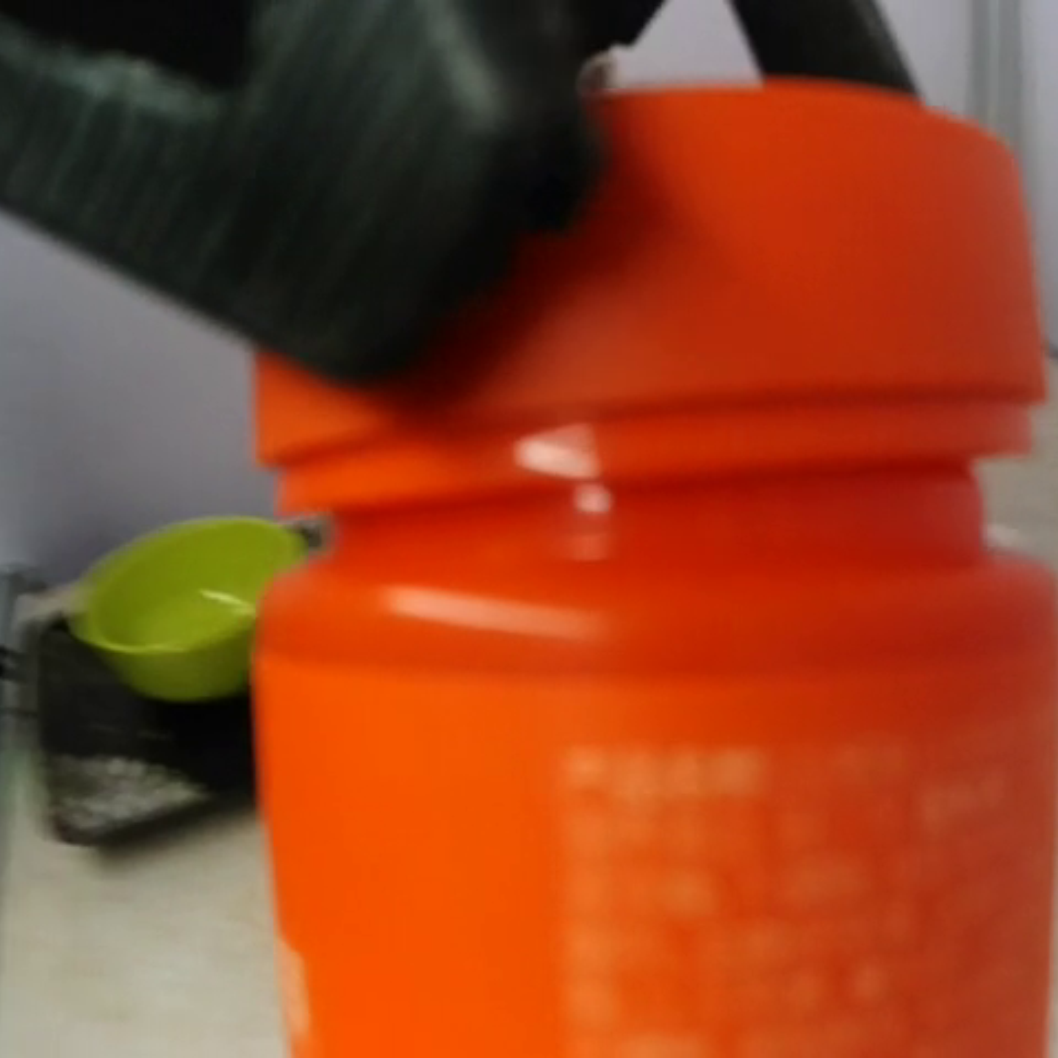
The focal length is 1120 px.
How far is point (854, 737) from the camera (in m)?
0.05
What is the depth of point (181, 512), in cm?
69.4
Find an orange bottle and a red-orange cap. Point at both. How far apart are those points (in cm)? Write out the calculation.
Orange bottle: at (657, 677), depth: about 5.1 cm
Red-orange cap: at (790, 241), depth: about 5.3 cm
Gap across the image: about 2.2 cm
Depth gap = 5.3 - 5.1 = 0.2 cm
Total distance = sqrt(gap across the image^2 + depth gap^2) = sqrt(2.2^2 + 0.2^2) = 2.2 cm
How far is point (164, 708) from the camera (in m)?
0.51
